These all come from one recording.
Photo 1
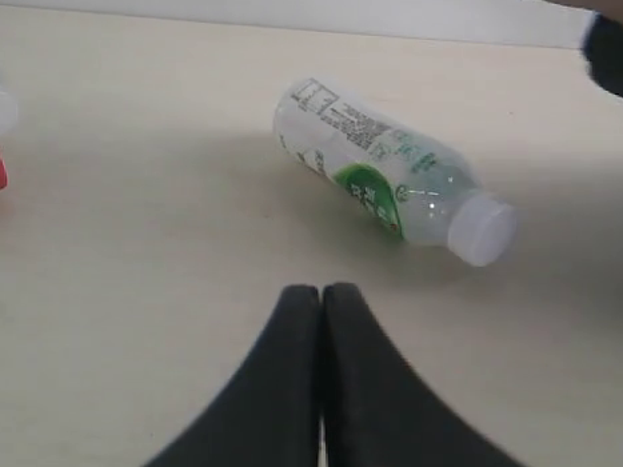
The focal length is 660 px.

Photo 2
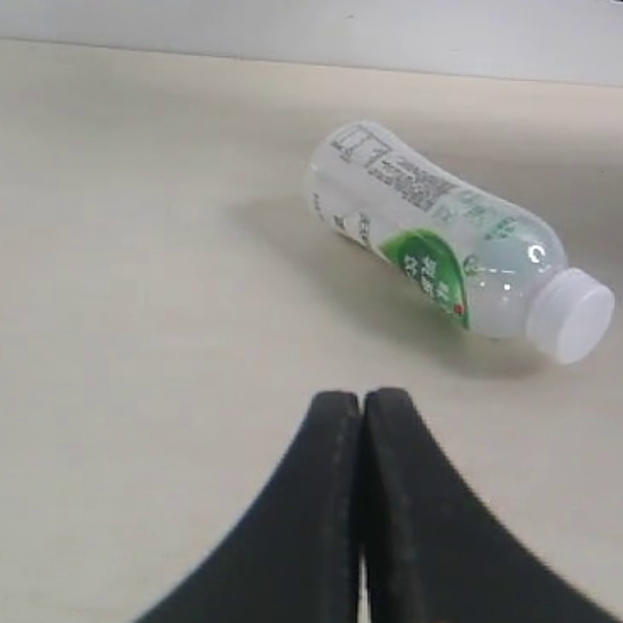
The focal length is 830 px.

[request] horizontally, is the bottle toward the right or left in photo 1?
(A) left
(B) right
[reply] B
